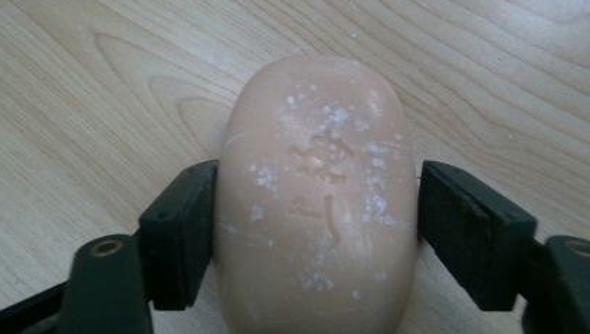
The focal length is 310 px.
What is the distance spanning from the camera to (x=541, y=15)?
0.12m

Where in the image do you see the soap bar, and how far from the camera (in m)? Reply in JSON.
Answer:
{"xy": [315, 202], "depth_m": 0.070}

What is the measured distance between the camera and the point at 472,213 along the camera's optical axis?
0.226ft

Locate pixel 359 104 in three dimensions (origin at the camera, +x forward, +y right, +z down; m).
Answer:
(0.078, 0.016, -0.016)

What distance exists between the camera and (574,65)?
119 millimetres

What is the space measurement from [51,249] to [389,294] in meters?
0.11

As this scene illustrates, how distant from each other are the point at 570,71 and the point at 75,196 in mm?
189

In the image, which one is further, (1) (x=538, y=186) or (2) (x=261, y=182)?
(1) (x=538, y=186)

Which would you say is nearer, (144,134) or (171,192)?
(171,192)

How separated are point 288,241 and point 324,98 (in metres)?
0.04

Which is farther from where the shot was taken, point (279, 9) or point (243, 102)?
point (279, 9)

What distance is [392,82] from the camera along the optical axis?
11.8 cm

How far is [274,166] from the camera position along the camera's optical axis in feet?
0.24

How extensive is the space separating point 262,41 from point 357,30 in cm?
3.8

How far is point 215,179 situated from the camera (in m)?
0.09

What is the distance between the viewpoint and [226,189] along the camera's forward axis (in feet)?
0.25

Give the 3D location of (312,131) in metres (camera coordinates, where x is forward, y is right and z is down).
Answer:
(0.075, 0.004, -0.008)

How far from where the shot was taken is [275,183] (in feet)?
0.24
